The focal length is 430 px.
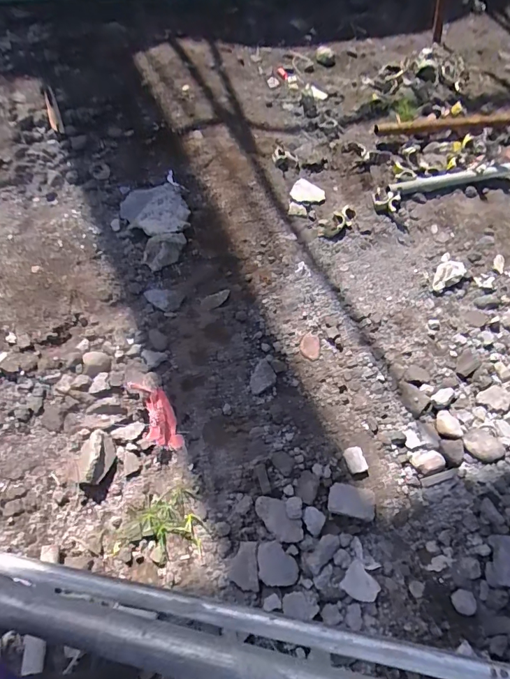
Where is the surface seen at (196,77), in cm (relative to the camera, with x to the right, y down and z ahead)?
(-31.4, -141.2, 232.6)

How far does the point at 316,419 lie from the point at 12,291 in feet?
3.477

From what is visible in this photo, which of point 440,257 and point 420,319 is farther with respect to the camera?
point 440,257

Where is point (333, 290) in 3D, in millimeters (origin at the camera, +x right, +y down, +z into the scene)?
(285, -177, 1562)

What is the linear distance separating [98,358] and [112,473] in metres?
0.360

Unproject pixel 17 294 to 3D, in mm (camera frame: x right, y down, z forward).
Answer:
(-773, -147, 1395)

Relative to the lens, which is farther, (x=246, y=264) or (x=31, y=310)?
(x=246, y=264)

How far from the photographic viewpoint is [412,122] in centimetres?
218.2

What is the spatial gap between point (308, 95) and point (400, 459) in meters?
1.959

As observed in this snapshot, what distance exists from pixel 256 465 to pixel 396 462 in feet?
1.363

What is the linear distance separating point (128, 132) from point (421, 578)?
6.785 ft

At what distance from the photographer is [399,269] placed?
1644 mm

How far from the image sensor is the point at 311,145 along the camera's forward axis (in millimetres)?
2055

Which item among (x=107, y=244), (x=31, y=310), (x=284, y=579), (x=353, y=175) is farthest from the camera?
(x=353, y=175)

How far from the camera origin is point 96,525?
118.5 centimetres

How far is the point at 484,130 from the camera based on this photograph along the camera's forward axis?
210.6 cm

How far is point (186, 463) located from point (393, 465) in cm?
61.3

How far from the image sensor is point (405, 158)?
2041 millimetres

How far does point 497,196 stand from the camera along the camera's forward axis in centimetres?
196.1

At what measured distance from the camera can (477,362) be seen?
143.8 centimetres

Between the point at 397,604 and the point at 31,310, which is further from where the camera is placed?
the point at 31,310

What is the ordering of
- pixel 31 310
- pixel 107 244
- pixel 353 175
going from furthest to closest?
pixel 353 175, pixel 107 244, pixel 31 310

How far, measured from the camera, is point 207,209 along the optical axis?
65.97 inches
